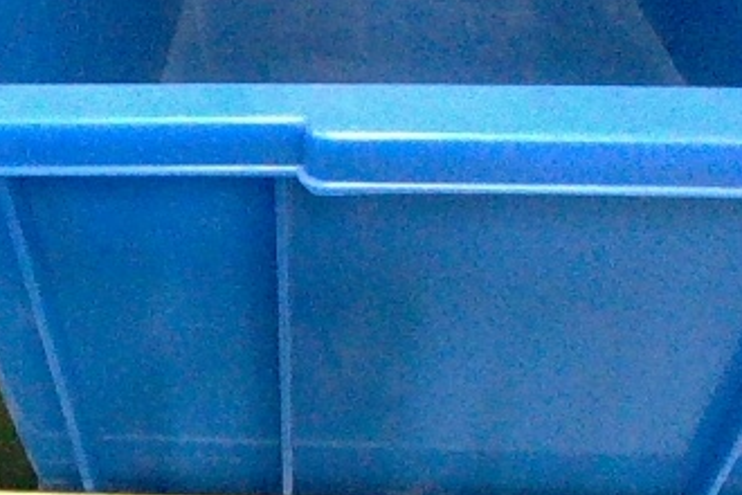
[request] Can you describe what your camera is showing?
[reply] I see a close-up of the side and rim of a blue container that looks like a plastic bin, with part of its inside visible at the top.
[request] I need the approach-axis distance from the fingertips to the empty box at (x=457, y=158).
[reply] 0.092 m
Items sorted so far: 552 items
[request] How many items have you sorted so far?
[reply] I have sorted 552 items so far.
[request] pointing at the empty box at (x=457, y=158): required horizontal and vertical move
[reply] 0.028 m right and 0.000 m up
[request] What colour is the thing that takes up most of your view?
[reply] It is blue.
